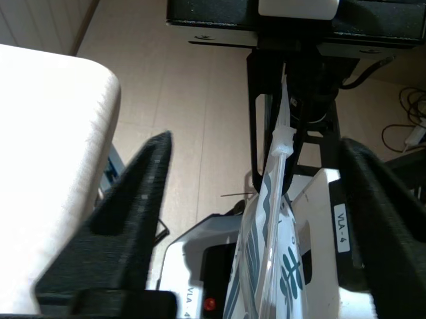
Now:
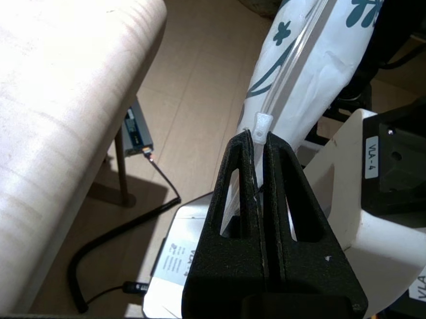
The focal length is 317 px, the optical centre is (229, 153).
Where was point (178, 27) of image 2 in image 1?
[138, 52]
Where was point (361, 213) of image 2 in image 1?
[339, 291]
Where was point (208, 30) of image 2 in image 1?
[168, 50]
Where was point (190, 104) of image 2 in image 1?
[162, 131]
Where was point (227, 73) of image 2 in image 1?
[194, 92]
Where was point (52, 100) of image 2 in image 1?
[14, 222]
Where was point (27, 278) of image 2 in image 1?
out of view
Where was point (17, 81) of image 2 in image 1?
out of view
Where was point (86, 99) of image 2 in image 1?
[51, 209]
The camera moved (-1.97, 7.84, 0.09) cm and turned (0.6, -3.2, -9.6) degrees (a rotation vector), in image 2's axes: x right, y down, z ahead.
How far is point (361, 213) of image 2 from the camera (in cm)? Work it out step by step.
Match in image 1: (339, 291)
Lens distortion: small
With the camera's turn undone = (339, 291) rotated by (-0.6, 3.2, 9.6) degrees = (334, 316)
Shift in y = 316 − 213 = 103 px
Pixels from centre = 316 − 153 = 163 px
Depth = (focal length × move down − pixels from centre × move ahead) ÷ shift = (317 × 7.84 − 163 × 0.09) ÷ 103 = (2485.28 − 14.67) ÷ 103 = 2470.61 ÷ 103 = 24.0 cm
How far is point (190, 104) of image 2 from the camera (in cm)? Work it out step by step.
Match in image 1: (162, 131)
Lens distortion: small
With the camera's turn undone = (162, 131) rotated by (-0.6, 3.2, 9.6) degrees = (185, 125)
Shift in y = 125 − 104 = 21 px
Pixels from centre = 125 − 153 = -28 px
Depth = (focal length × move down − pixels from centre × move ahead) ÷ shift = (317 × 7.84 − (-28) × 0.09) ÷ 21 = (2485.28 − (-2.52)) ÷ 21 = 2487.8 ÷ 21 = 118.5 cm
